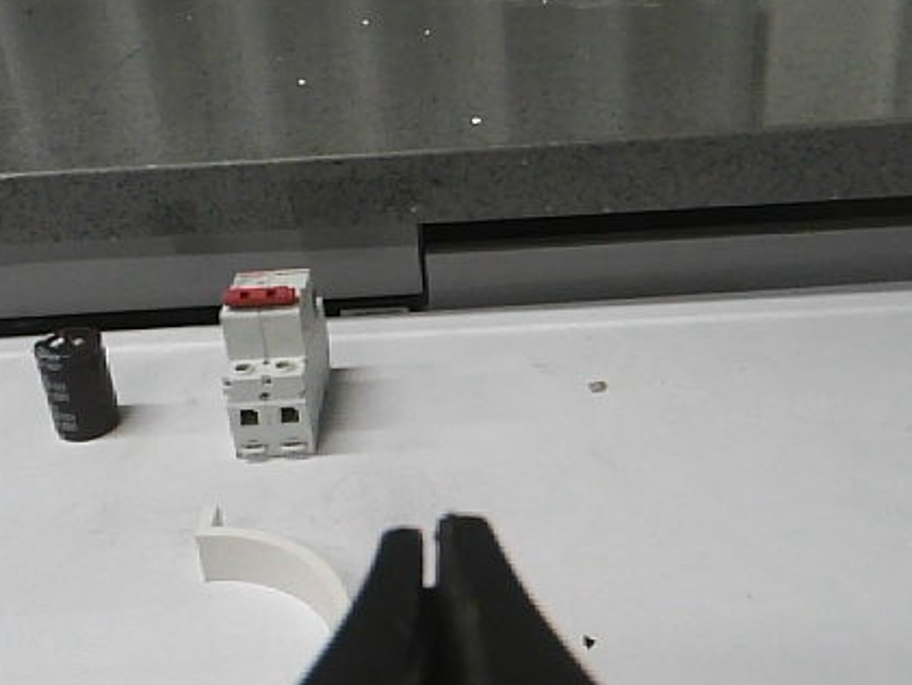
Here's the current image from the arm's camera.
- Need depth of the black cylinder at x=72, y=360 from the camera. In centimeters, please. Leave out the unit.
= 48.4
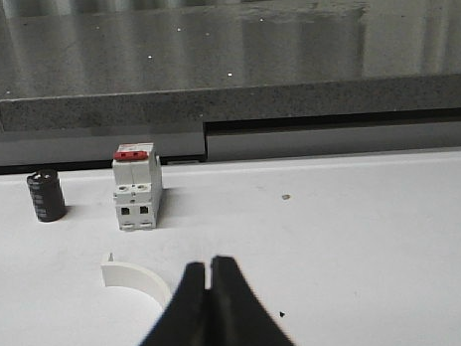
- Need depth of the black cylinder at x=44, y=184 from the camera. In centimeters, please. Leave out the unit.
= 48.3
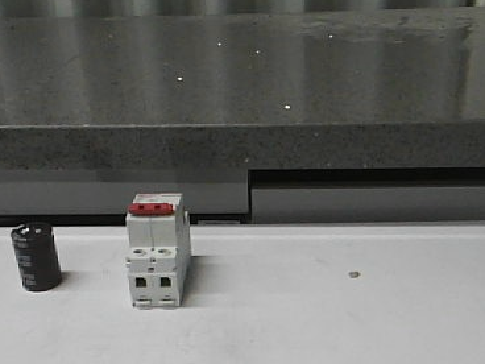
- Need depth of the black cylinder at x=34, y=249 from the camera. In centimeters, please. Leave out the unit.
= 48.3
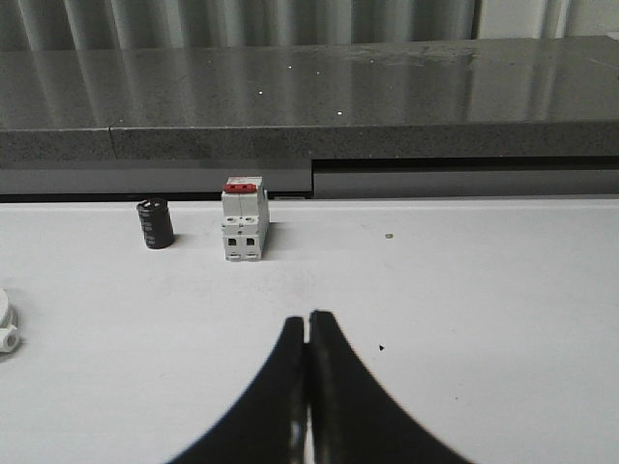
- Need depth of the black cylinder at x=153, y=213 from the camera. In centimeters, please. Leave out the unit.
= 48.0
